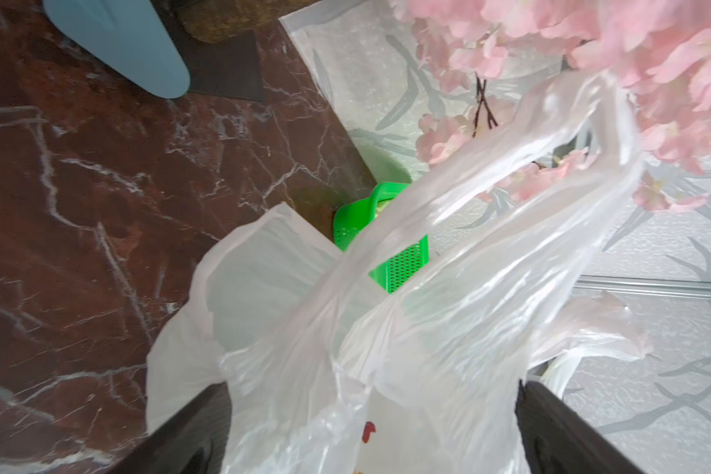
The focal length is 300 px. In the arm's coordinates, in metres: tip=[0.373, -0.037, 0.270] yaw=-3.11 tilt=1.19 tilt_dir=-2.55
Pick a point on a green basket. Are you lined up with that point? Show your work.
Green basket: pixel (355, 214)
Where the gripper would land if it went straight down: (35, 315)
Offset right in the picture ≈ 0.332 m
Offset up in the picture ≈ 0.087 m
Picture right, in the arm's axes = (cos(yaw), sin(yaw)) = (cos(-3.11), sin(-3.11)) = (-1.000, -0.032)
Picture up, in the arm's axes = (-sin(yaw), cos(yaw)) = (0.032, -1.000)
Move = offset right * picture right + offset up * picture up = 0.332 * (-1.000, -0.032) + 0.087 * (0.032, -1.000) = (-0.329, -0.098) m
New position = tip + move = (0.373, -0.037) + (-0.329, -0.098) = (0.044, -0.135) m
Distance to move = sqrt((-0.329)^2 + (-0.098)^2) = 0.343 m
Lined up (within 0.02 m)? 0.343 >= 0.02, so no
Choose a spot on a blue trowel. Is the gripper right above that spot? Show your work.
Blue trowel: pixel (101, 11)
Where the gripper would land if it went straight down: (35, 315)
Offset right in the picture ≈ 0.026 m
Offset up in the picture ≈ 0.213 m
Picture right, in the arm's axes = (cos(yaw), sin(yaw)) = (cos(-3.11), sin(-3.11)) = (-1.000, -0.032)
Picture up, in the arm's axes = (-sin(yaw), cos(yaw)) = (0.032, -1.000)
Move = offset right * picture right + offset up * picture up = 0.026 * (-1.000, -0.032) + 0.213 * (0.032, -1.000) = (-0.019, -0.214) m
New position = tip + move = (0.373, -0.037) + (-0.019, -0.214) = (0.354, -0.251) m
Distance to move = sqrt((-0.019)^2 + (-0.214)^2) = 0.215 m
Lined up (within 0.02 m)? 0.215 >= 0.02, so no
